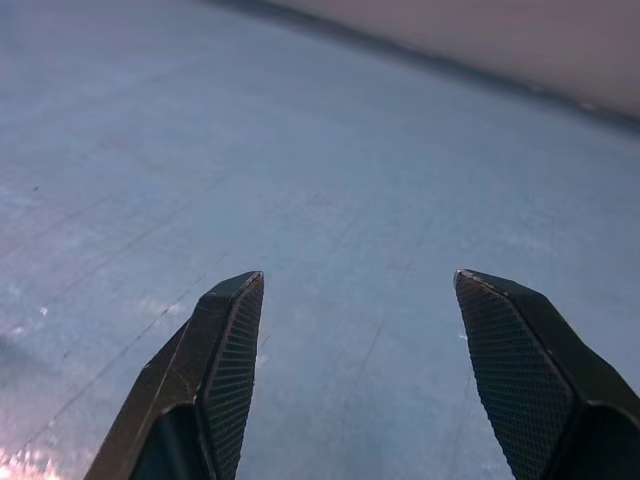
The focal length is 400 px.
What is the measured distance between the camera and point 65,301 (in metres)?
0.18

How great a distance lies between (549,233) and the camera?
0.982ft

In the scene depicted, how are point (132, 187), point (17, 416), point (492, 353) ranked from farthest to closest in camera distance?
1. point (132, 187)
2. point (17, 416)
3. point (492, 353)

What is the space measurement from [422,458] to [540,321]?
11.0 centimetres

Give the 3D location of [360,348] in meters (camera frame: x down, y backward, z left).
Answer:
(0.052, -0.190, -0.022)

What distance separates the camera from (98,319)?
0.17 meters

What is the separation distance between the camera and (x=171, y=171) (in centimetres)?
26.2

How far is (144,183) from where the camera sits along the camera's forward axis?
0.813 ft

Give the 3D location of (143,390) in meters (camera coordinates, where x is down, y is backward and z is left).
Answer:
(0.024, -0.063, 0.027)

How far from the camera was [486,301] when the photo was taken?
0.289ft

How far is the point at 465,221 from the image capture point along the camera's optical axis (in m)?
0.29

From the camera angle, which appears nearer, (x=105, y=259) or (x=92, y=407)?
(x=92, y=407)

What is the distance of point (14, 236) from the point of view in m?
0.20

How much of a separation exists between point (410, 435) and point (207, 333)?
0.409 feet

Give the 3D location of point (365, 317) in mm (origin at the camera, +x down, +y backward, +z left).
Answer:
(39, -203, -26)

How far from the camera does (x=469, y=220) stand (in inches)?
11.44

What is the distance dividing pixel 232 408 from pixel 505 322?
5.6 centimetres

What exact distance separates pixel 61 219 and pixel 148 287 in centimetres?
7.0

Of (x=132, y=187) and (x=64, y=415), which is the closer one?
(x=64, y=415)

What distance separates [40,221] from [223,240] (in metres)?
0.10

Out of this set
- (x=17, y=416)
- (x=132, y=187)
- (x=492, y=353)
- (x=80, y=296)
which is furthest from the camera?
(x=132, y=187)

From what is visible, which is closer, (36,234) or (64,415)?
(64,415)

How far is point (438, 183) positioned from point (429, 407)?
200 millimetres
